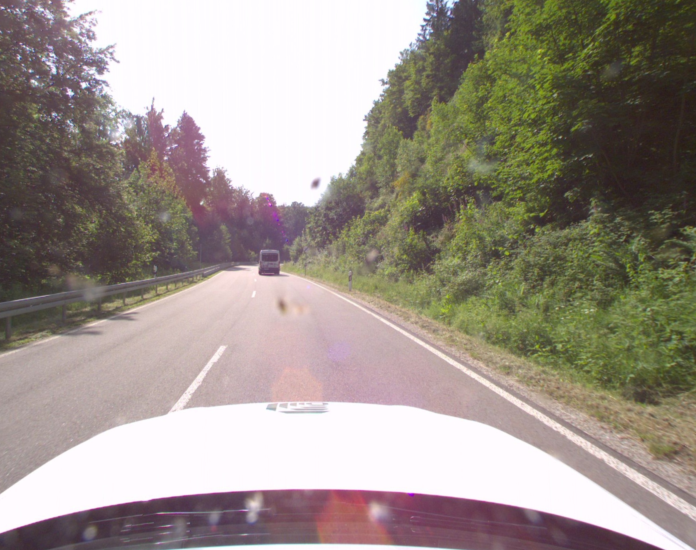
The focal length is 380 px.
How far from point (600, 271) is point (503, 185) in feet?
22.2

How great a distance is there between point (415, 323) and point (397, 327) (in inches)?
32.8

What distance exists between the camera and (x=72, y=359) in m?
5.59

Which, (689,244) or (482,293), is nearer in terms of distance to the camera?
(689,244)

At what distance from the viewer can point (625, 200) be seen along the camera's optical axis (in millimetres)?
11008

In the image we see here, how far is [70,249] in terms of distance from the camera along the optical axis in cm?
1842

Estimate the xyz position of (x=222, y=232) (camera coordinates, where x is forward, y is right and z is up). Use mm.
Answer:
(75311, -26229, 8481)

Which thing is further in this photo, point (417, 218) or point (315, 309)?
point (417, 218)

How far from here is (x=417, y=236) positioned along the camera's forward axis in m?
20.0

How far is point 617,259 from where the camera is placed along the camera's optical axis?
343 inches

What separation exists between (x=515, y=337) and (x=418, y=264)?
38.4 feet

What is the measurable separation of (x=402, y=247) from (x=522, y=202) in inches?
258

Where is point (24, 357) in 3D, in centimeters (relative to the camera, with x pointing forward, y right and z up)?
(567, -537, -137)

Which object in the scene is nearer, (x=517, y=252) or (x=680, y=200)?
(x=680, y=200)

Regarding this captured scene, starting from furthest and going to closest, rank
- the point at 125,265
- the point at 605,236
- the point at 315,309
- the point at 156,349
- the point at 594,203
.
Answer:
the point at 125,265 → the point at 315,309 → the point at 594,203 → the point at 605,236 → the point at 156,349

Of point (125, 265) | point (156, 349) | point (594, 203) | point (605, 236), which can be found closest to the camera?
point (156, 349)

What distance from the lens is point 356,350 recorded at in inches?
257

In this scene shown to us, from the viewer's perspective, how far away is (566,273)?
9352 millimetres

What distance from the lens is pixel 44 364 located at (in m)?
5.28

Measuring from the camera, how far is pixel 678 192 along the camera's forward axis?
31.5 feet

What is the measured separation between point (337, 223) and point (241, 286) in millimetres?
24876

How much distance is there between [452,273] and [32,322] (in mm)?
13227

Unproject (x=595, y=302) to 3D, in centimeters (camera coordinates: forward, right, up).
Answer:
(869, 493, -53)
